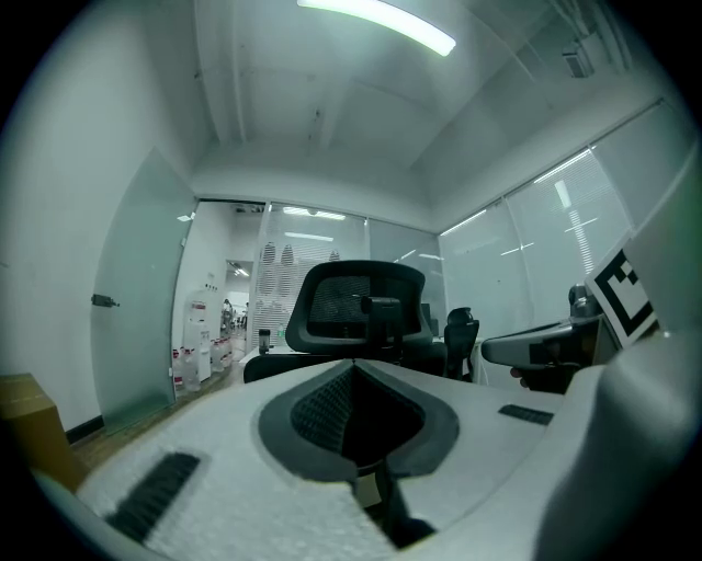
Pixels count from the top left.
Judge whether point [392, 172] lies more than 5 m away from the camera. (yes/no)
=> No.
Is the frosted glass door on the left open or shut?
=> Open
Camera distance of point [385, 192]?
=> 2.44 m.
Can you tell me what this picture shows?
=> A fisheye view of an office room with white walls, glass partitions, dark office chairs and a frosted glass door, with parts of a pale device in the foreground.
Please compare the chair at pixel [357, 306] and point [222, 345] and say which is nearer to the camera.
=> The chair at pixel [357, 306].
